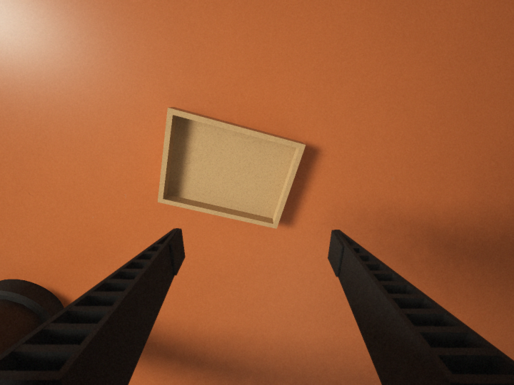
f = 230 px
To line up with the tray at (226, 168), the gripper must shift left.
The depth of the tray is 212 mm.
For the jaws to point directly at the surface at (21, 31), the camera frame direction is up.
Along its own axes, the gripper should go toward the surface at (465, 87) by 175 mm to the right and 83 mm up.
